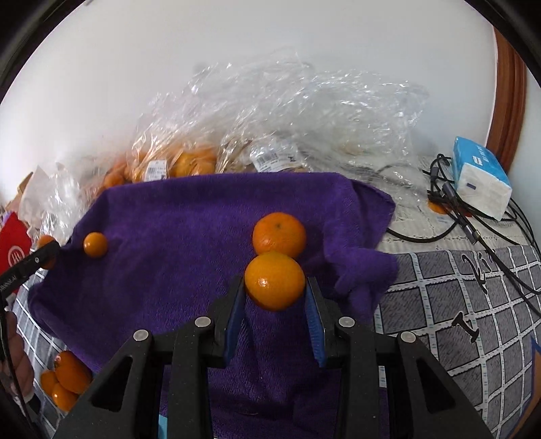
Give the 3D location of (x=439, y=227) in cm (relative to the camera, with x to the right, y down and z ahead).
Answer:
(17.6, -0.3, 17.2)

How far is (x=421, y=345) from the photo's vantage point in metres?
0.06

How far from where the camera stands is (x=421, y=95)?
0.17 meters

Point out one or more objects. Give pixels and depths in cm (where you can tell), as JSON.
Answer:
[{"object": "small orange fruit", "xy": [95, 244], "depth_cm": 17.2}, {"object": "purple towel", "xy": [189, 229], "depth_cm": 20.1}, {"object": "checked cloth", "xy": [457, 304]}, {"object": "blue tissue pack", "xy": [479, 176]}]

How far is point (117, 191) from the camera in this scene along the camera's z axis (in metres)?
0.23

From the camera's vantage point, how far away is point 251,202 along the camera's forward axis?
0.20m

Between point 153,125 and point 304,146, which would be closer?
point 304,146

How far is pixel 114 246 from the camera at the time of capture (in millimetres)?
196

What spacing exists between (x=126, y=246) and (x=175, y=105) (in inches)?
8.25

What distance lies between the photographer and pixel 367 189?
0.612 feet

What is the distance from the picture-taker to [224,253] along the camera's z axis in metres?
0.17

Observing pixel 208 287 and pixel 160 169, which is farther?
pixel 160 169

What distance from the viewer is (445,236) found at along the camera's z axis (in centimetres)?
16.1

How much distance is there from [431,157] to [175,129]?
1.435 feet

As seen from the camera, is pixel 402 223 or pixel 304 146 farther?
pixel 304 146

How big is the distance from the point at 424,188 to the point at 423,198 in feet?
0.06

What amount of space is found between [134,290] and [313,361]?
0.16 m

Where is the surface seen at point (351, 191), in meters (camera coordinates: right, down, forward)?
(0.067, -0.034, 0.171)
